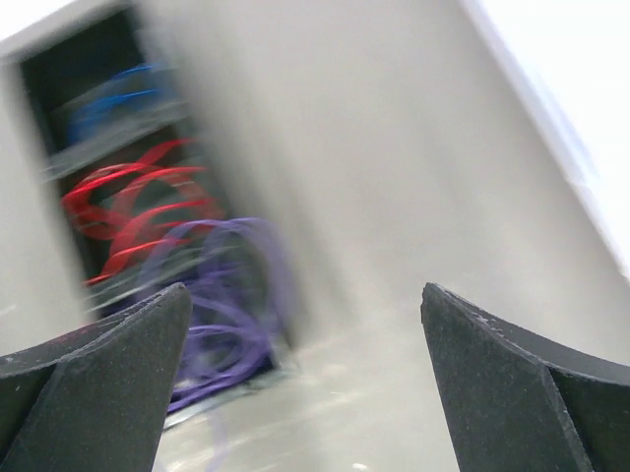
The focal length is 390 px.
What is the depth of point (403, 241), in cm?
37.0
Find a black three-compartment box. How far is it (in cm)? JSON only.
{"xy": [139, 135], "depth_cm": 32.5}
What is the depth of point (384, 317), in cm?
36.5
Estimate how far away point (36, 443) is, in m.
0.07
